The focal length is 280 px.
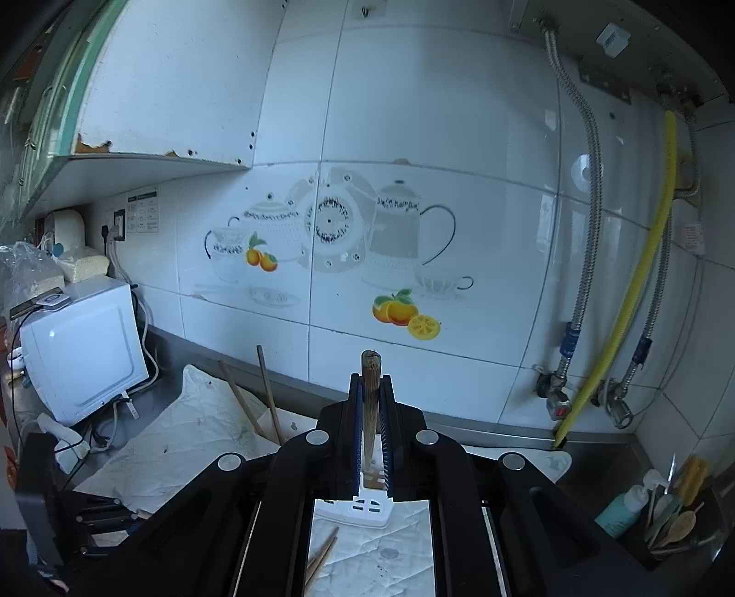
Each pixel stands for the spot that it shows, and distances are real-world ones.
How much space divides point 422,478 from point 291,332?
0.416m

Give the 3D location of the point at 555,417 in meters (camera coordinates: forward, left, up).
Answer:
(0.298, -0.252, -0.140)

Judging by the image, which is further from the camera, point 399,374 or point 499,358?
point 399,374

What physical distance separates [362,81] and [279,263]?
12.13 inches

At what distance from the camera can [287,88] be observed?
330 mm

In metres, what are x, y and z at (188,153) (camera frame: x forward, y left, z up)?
(0.260, 0.222, 0.199)

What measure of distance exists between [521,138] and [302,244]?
1.140 ft

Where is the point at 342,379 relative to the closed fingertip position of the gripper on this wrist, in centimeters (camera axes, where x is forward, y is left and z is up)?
(32.9, 4.2, -7.4)

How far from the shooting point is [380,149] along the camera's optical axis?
0.332 metres

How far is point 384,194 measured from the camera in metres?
0.351

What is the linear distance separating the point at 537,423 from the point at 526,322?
7.30 inches

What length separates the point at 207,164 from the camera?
0.310m

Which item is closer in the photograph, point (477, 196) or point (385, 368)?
point (477, 196)

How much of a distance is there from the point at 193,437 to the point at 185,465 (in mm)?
74

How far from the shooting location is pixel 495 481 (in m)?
0.060

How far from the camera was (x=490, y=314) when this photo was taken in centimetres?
36.0

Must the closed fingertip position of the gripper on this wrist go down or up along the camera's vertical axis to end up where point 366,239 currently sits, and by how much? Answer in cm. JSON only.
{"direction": "up", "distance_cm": 13.7}

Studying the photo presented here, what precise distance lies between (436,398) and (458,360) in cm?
7.7

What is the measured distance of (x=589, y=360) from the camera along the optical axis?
32.9 cm

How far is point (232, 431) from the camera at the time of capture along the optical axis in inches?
18.22

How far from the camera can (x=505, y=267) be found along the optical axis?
1.101ft

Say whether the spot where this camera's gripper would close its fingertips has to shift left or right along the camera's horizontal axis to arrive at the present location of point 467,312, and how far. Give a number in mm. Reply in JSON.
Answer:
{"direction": "right", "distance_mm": 137}

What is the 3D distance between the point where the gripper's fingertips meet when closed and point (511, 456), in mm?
77

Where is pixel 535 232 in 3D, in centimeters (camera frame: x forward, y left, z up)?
(31.0, -22.0, 10.4)

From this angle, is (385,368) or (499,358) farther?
(385,368)
